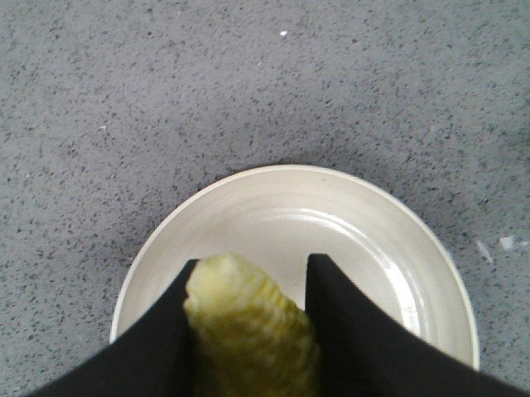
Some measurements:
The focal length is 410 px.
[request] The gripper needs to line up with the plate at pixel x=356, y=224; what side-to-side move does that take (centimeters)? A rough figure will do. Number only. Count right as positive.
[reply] 6
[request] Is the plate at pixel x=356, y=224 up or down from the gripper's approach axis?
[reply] down
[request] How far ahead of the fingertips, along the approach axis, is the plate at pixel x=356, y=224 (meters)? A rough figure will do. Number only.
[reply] 0.12
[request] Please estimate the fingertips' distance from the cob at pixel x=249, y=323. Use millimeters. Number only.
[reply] 32
